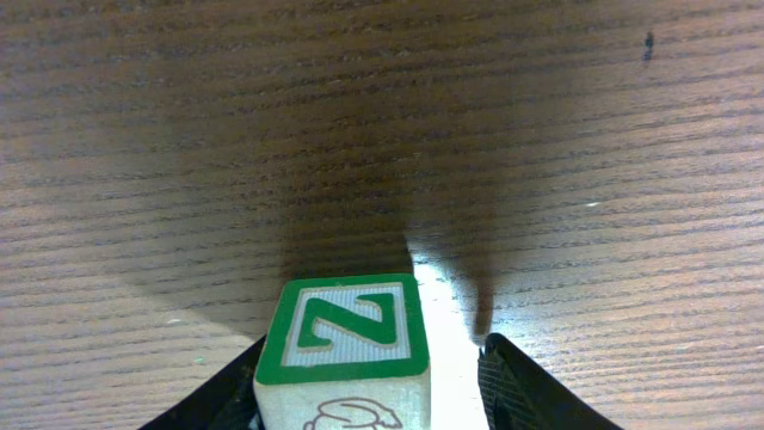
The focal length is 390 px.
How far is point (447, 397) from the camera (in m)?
0.108
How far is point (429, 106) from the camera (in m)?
0.074
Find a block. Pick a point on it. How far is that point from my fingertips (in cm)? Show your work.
Where the fingertips would meet: at (380, 353), depth: about 9.5 cm
Block: at (343, 366), depth: about 6.6 cm
Ahead = object depth - fingertip depth = 6.6 - 9.5 = -2.9 cm
Right of the fingertips: about -0.6 cm
Down from the fingertips: about -0.8 cm
Straight-line distance = sqrt(ahead^2 + right^2 + down^2) = sqrt((-2.9)^2 + (-0.6)^2 + (-0.8)^2) = 3.1 cm
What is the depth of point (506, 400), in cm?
7.6
